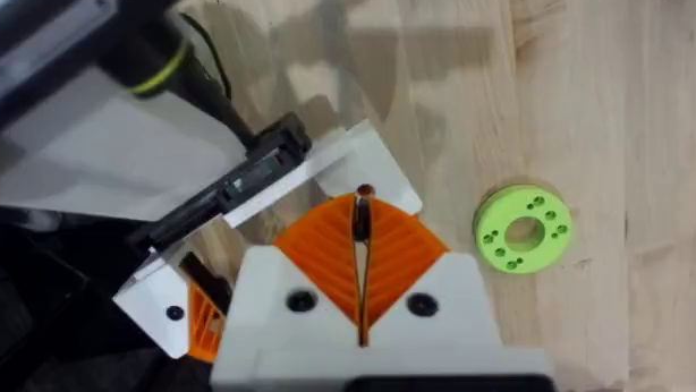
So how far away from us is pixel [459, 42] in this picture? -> 13.9 inches.
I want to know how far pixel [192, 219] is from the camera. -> 8.2 inches.
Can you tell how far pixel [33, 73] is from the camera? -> 3.3 inches.
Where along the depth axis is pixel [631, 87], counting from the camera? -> 14.2 inches.
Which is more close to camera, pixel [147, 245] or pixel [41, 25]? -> Pixel [41, 25].
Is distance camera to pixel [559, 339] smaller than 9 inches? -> No.
